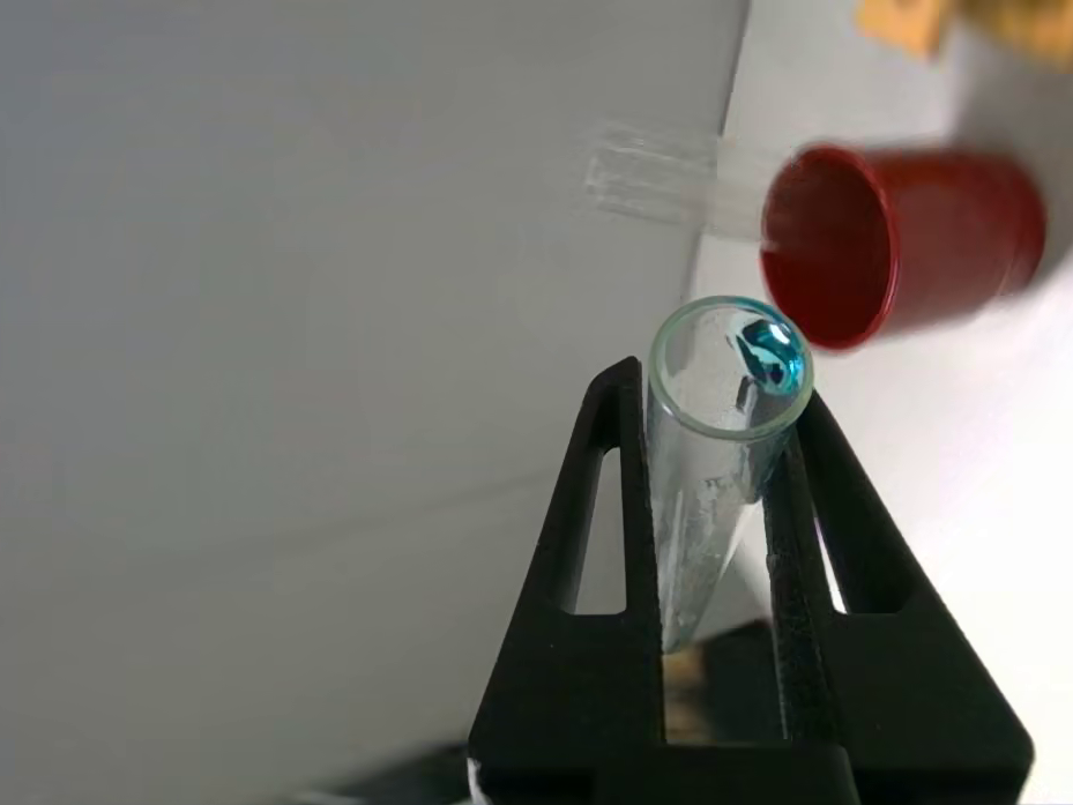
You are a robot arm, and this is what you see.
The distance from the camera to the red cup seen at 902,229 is 26.1 cm.
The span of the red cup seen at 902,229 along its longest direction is 11.2 cm.
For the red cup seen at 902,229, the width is 6.8 cm.
